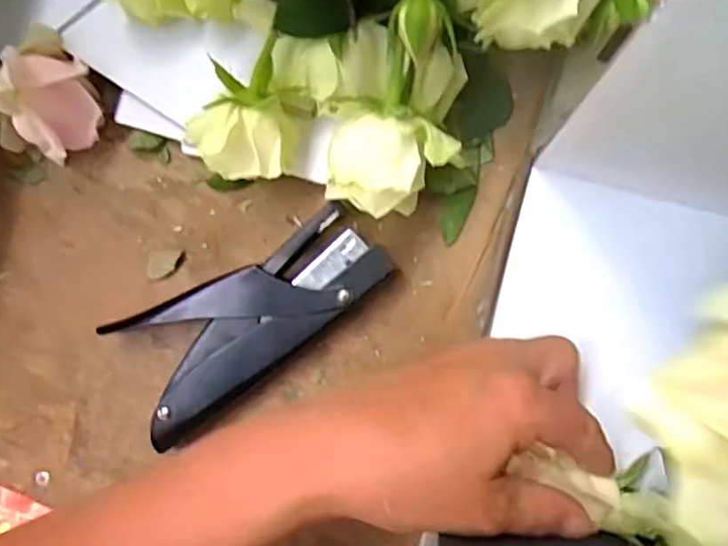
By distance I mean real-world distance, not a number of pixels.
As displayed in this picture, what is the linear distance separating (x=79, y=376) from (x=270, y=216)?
0.14 meters

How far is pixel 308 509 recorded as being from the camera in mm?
214

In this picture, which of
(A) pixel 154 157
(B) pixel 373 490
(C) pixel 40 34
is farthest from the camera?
(A) pixel 154 157

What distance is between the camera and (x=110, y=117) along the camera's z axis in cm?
35.6

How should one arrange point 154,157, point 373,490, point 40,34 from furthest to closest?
point 154,157 > point 40,34 > point 373,490

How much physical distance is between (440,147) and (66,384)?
239 millimetres

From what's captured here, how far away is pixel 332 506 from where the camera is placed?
0.705 ft

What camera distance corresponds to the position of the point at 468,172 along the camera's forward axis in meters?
0.34

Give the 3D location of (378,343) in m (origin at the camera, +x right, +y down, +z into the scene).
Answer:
(0.008, 0.038, 0.348)

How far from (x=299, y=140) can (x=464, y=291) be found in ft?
0.38

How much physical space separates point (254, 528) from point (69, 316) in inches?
7.91

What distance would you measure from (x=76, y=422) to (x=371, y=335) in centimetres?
17.0

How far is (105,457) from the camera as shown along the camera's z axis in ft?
1.18

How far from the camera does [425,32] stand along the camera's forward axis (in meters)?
0.27

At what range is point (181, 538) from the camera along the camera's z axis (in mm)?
215

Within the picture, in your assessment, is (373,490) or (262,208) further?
(262,208)

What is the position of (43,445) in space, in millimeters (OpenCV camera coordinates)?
(-178, 96, 365)

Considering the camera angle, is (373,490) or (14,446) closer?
(373,490)

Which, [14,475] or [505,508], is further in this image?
[14,475]

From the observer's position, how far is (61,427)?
36.4 centimetres

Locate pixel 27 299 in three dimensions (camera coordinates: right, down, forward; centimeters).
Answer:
(-18.5, 1.5, 36.5)

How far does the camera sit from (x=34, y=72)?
32.1 centimetres

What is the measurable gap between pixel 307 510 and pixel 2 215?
0.26 metres
